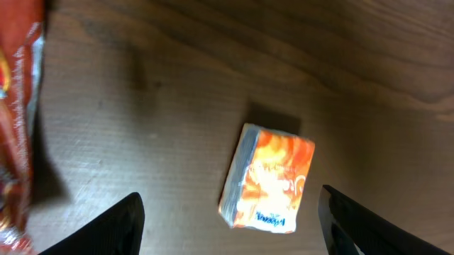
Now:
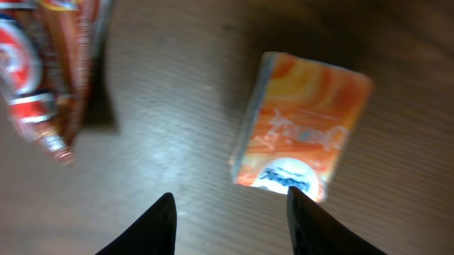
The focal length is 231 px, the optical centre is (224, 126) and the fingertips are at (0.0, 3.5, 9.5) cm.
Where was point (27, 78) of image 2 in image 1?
out of view
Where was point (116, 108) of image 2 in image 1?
[63, 177]
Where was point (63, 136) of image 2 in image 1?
[15, 225]
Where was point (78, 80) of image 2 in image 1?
[21, 163]
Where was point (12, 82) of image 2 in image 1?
out of view
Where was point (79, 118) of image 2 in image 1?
[27, 201]
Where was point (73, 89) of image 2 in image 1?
[17, 174]
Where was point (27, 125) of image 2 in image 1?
out of view
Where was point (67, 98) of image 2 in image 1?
[12, 184]
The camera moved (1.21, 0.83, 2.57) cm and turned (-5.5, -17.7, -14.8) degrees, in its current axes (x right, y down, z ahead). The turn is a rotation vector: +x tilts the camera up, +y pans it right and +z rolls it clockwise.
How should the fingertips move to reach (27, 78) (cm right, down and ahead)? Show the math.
Match in image 1: out of view, so can't triangulate
Estimated depth ≈ 10.3 cm
Right of the camera = (x - centre x) × depth / focal length = (27 - 224) × 10.3 / 231 = -8.8 cm
Down from the camera = (y - centre y) × depth / focal length = (78 - 126) × 10.3 / 231 = -2.1 cm
Offset = (right, down, depth) - fingertips = (-8.8, -2.1, 10.3) - (0.0, 3.5, 9.5) = (-8.8, -5.6, 0.8) cm
If I closed now, would that point be between the fingertips? no
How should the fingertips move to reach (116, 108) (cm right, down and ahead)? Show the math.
Match in image 1: (63, 177)
Lens distortion: small
With the camera's turn undone = (63, 177) rotated by (5.5, 17.7, 14.8) degrees = (149, 121)
Disparity in x = 149 - 116 = 33 px
Pixels from centre = 149 - 224 = -75 px
Depth = (focal length × move right - pixels from centre × move ahead) / disparity = (231 × 1.21 - (-75) × 2.57) / 33 = (279.51 - (-192.75)) / 33 = 472.26 / 33 = 14.3 cm
Right of the camera = (x - centre x) × depth / focal length = (116 - 224) × 14.3 / 231 = -6.7 cm
Down from the camera = (y - centre y) × depth / focal length = (108 - 126) × 14.3 / 231 = -1.1 cm
Offset = (right, down, depth) - fingertips = (-6.7, -1.1, 14.3) - (0.0, 3.5, 9.5) = (-6.7, -4.6, 4.8) cm
If I closed now, would that point be between the fingertips? no
